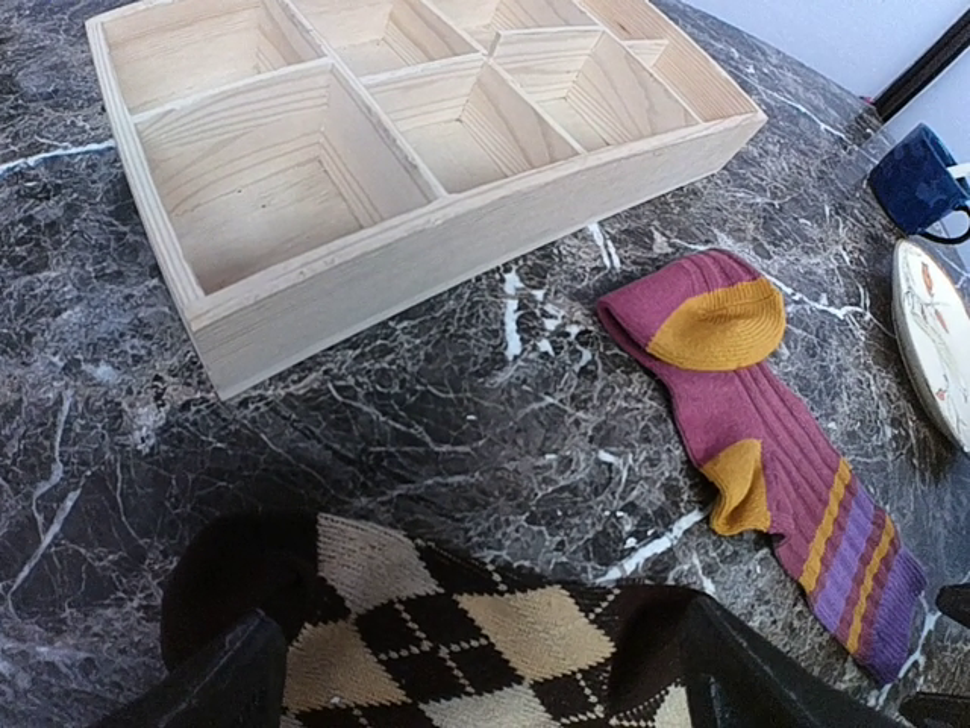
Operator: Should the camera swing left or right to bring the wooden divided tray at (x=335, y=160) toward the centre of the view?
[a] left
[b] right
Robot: a
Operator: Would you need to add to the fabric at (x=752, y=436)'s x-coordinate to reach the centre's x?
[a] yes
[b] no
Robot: b
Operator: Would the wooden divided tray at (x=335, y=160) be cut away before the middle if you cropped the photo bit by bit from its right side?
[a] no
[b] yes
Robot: a
